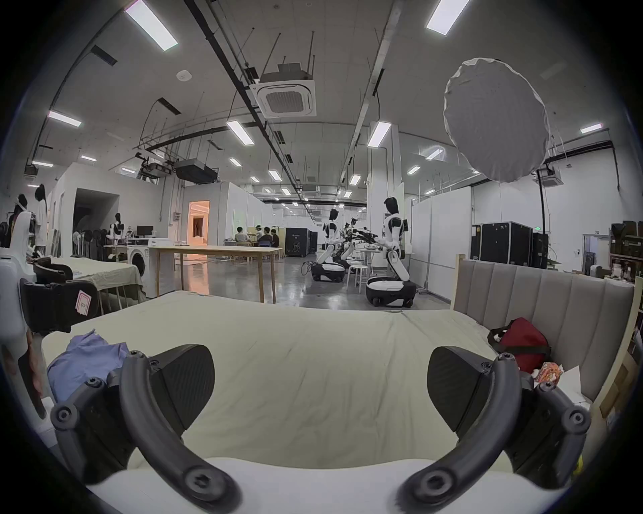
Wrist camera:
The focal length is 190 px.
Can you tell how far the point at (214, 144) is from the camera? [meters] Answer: 6.15
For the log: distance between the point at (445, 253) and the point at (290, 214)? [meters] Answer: 6.48
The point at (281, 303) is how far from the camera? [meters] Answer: 2.62
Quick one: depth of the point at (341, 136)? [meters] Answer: 6.12
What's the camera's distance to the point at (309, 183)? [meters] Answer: 8.27
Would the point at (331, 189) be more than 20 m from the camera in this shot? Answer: no
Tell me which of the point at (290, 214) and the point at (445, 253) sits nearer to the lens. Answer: point at (445, 253)
